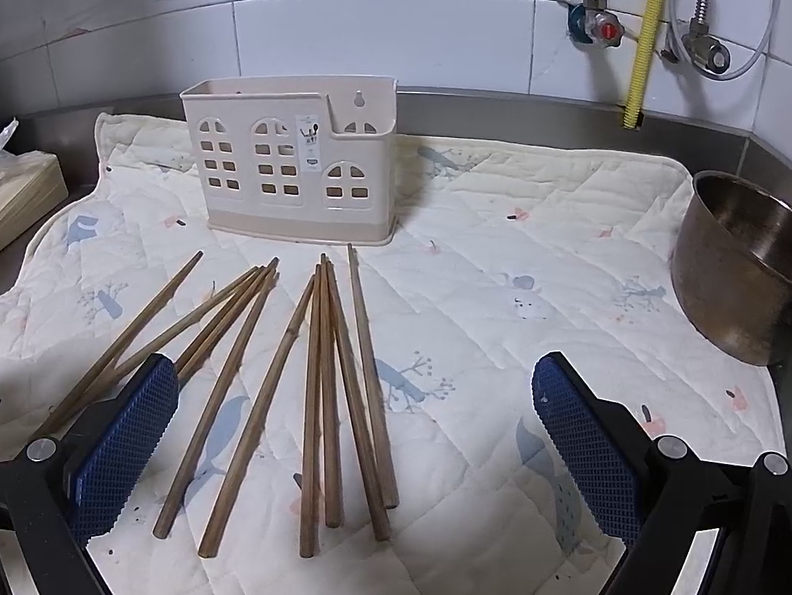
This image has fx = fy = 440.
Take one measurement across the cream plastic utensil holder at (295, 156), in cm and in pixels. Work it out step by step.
Real span ≈ 15.6 cm
Opposite edges: (288, 77), (288, 238)
Span in the image = 238 − 77 = 161 px
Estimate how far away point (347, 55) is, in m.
0.46
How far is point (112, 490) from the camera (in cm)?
6.7
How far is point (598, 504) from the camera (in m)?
0.07
